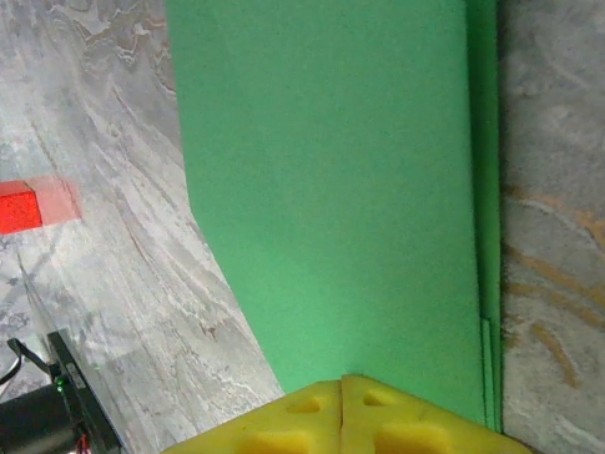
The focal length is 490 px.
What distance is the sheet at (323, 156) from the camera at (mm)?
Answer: 86 mm
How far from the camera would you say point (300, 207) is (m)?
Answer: 0.096 m
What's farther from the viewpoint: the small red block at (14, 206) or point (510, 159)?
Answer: the small red block at (14, 206)
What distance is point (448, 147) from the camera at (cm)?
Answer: 6.3 cm
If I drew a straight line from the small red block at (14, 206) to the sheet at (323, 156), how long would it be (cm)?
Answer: 37.7 cm
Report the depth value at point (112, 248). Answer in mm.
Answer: 230 mm
